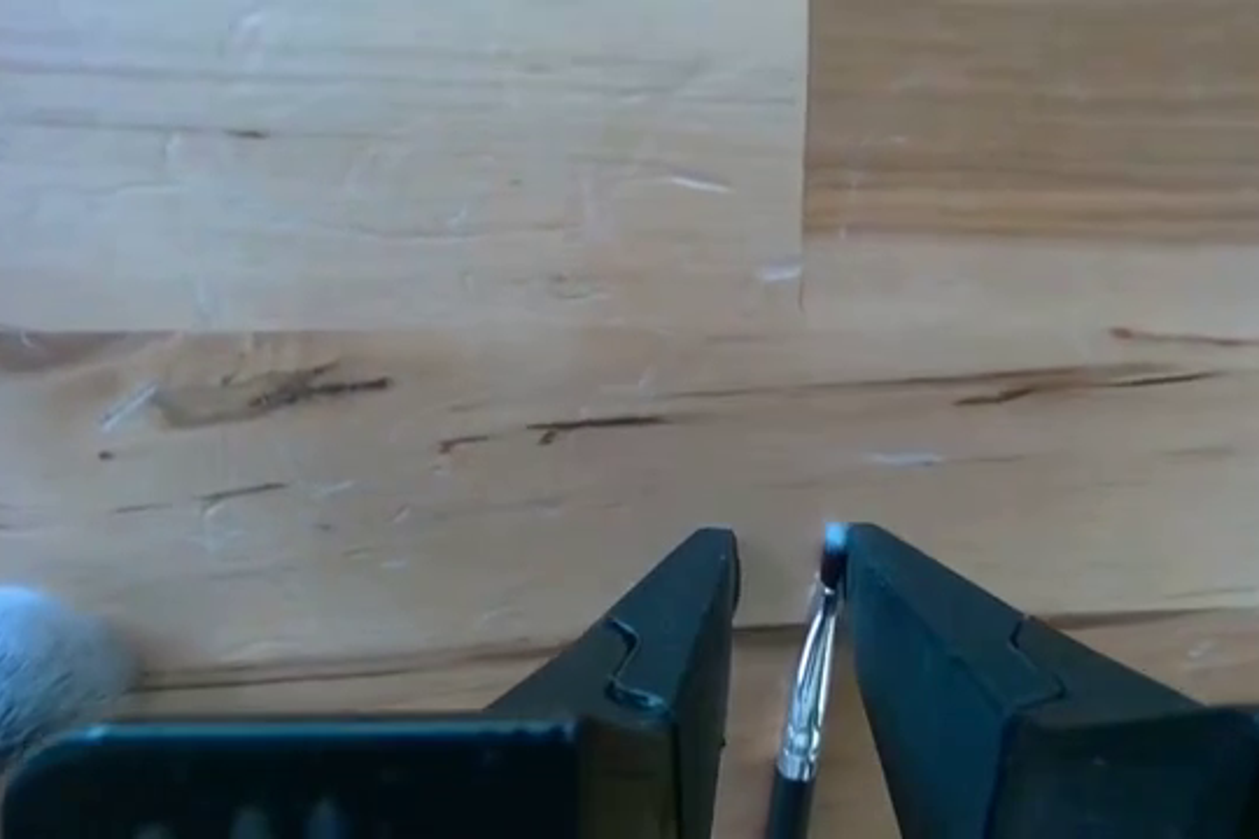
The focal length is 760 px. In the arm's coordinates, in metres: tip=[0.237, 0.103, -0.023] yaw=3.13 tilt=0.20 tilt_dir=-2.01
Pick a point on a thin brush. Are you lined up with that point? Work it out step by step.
Thin brush: pixel (805, 698)
Going straight down, the gripper lands at: (801, 550)
Gap right in the image ≈ -0.001 m
Gap up in the image ≈ -0.019 m
Image right, in the arm's axes = (cos(yaw), sin(yaw)) = (cos(3.13), sin(3.13)) = (-1.000, 0.012)
Image up, in the arm's axes = (-sin(yaw), cos(yaw)) = (-0.012, -1.000)
Move = gap right × image right + gap up × image up = -0.001 × (-1.000, 0.012) + (-0.019) × (-0.012, -1.000) = (0.001, 0.019) m
New position = tip + move = (0.237, 0.103) + (0.001, 0.019) = (0.238, 0.122) m
Distance to move = √(0.001² + 0.019²) = 0.019 m
Lined up (within 0.02 m)? 0.019 < 0.02, so yes
